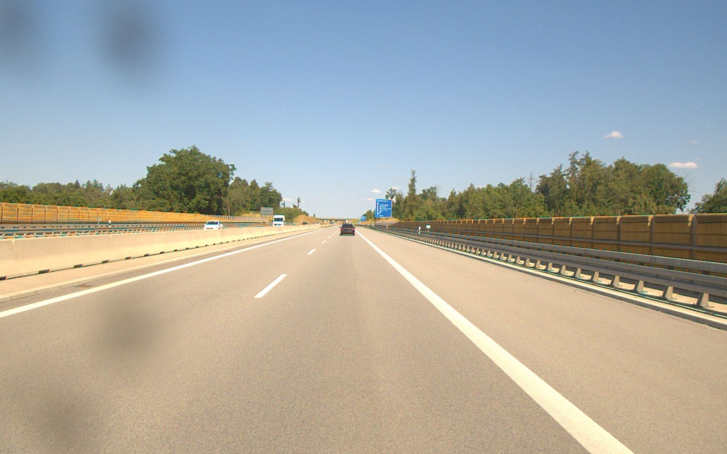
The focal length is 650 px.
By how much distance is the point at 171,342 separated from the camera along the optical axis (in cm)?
820

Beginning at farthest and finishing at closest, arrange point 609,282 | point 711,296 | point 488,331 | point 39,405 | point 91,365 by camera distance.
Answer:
point 609,282 → point 711,296 → point 488,331 → point 91,365 → point 39,405

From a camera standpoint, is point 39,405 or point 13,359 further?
point 13,359

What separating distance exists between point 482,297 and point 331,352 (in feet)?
21.2

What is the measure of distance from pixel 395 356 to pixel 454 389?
1.49 m

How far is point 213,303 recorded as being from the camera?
12170 millimetres

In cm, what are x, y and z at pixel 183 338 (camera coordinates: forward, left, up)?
(852, 235, -139)

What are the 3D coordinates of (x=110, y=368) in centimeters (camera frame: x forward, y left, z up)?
(681, 264, -141)

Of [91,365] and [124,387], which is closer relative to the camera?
[124,387]

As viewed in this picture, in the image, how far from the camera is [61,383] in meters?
6.17

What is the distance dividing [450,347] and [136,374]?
3.71 metres

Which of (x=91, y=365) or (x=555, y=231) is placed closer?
(x=91, y=365)

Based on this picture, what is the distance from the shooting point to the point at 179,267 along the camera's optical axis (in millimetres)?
21316

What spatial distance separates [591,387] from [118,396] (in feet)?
14.2

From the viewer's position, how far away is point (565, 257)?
19237mm

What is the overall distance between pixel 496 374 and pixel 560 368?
0.79 m

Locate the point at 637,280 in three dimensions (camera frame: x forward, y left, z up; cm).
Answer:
(1702, -719, -135)

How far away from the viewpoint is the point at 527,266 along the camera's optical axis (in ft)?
74.0

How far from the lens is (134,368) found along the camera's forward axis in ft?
22.3

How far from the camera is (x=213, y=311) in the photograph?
36.2 feet

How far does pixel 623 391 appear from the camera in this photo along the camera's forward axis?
238 inches

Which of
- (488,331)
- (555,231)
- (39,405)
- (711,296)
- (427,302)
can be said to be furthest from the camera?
(555,231)

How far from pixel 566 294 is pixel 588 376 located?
8083 millimetres
